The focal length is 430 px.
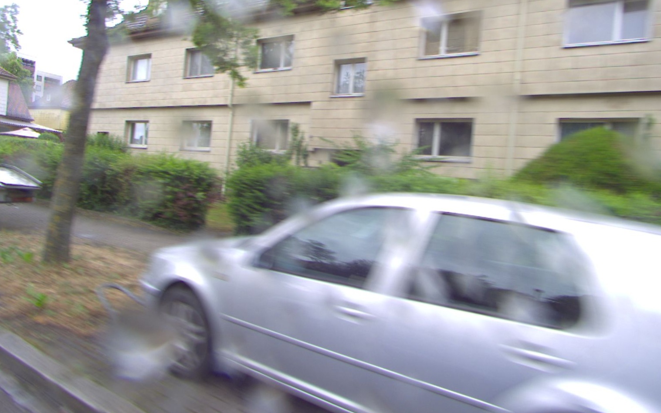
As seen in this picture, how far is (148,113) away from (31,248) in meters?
12.9

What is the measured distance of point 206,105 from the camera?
16.1 metres

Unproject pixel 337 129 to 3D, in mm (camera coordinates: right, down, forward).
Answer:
(207, -2229, 12894)

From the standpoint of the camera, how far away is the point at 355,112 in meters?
12.5

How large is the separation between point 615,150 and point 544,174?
102 centimetres

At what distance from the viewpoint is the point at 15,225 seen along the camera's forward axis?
8.27m

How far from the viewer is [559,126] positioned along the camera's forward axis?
32.6 ft

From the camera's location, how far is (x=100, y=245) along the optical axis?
23.6 feet

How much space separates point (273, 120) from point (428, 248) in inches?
517

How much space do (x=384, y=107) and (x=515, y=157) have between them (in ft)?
12.6

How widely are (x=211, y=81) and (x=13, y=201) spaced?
29.8 feet

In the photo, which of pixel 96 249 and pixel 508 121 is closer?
pixel 96 249

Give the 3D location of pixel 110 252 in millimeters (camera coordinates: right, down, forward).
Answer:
(-3317, 658, 6700)

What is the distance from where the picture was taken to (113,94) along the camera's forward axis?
19217 mm

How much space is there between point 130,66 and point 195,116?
4.89 m

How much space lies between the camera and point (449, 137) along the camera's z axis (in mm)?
15732

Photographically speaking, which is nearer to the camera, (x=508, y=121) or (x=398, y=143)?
(x=508, y=121)

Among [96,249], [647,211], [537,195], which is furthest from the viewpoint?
[96,249]

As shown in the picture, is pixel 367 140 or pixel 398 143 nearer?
pixel 367 140

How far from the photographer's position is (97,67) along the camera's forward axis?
5578mm

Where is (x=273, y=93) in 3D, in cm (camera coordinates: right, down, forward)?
(-185, -359, 1425)

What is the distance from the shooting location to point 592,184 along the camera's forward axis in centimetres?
584

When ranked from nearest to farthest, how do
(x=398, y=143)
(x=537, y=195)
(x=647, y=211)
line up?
1. (x=647, y=211)
2. (x=537, y=195)
3. (x=398, y=143)
